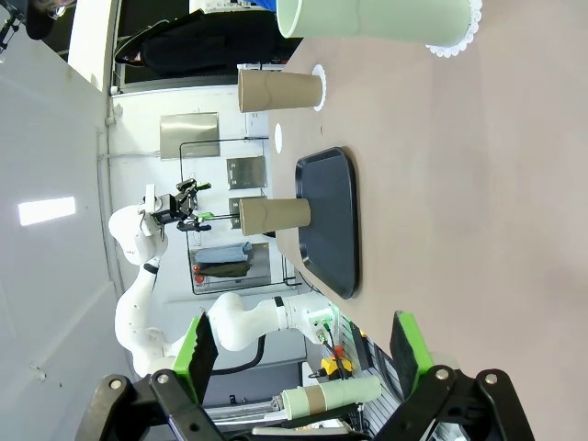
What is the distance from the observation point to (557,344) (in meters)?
0.186

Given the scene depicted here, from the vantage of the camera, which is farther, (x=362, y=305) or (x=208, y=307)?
(x=208, y=307)

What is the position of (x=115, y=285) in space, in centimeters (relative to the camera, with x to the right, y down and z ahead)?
(-235.0, 67.6, 386.7)

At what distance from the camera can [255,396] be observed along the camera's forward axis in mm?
4951

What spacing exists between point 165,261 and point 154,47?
291.9cm

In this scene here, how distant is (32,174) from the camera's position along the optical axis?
6.923 ft

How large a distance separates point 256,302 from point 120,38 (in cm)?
425.9

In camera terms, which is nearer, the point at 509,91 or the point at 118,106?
the point at 509,91

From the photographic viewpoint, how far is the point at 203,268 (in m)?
4.193

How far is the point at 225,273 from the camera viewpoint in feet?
13.906

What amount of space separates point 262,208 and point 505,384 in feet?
2.190

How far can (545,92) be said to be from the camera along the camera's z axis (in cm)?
17.6

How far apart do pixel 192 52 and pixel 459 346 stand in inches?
95.05

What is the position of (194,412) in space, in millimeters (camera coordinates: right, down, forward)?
(-28, 49, 79)

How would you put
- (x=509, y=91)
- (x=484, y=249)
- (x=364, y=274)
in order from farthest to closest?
1. (x=364, y=274)
2. (x=484, y=249)
3. (x=509, y=91)

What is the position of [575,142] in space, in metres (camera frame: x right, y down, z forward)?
(0.186, -0.060, 0.160)

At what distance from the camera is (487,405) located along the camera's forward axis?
3.34 inches

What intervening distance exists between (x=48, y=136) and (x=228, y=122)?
7.942ft

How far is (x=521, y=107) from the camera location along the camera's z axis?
20.2cm

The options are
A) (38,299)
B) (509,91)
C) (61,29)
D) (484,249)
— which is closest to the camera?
(509,91)

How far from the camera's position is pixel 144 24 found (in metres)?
3.717

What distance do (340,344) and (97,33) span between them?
476.9 centimetres

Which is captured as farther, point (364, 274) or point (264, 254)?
point (264, 254)
